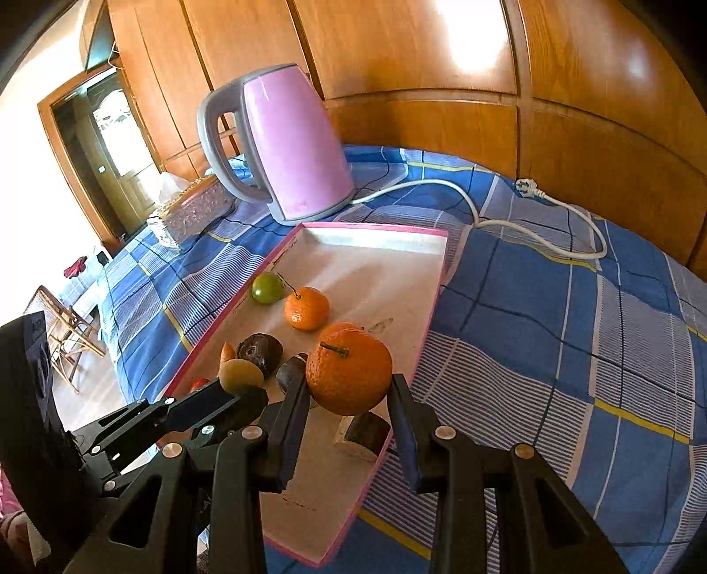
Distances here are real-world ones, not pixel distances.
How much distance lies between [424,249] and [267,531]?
0.949 ft

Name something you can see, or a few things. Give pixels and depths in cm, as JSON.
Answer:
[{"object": "large orange", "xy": [349, 370], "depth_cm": 10.3}]

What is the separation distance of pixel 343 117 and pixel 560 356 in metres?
0.53

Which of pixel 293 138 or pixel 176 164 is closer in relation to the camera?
pixel 293 138

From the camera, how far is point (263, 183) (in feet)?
1.11

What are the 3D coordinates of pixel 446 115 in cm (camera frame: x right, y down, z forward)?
(15.9, -31.0, 33.5)

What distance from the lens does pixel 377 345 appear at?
11.2 centimetres

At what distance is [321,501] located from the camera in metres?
0.14

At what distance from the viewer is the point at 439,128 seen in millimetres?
360

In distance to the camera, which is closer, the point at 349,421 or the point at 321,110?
the point at 349,421

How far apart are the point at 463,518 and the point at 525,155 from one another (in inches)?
18.14

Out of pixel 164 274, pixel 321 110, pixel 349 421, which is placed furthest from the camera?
pixel 164 274

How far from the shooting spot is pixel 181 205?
0.43m

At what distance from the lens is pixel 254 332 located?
258 mm

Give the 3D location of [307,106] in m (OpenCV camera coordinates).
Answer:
(-0.053, -0.262, 0.280)

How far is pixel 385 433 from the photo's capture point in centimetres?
14.6

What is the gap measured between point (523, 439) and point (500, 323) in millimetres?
104

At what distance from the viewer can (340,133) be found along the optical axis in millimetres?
476
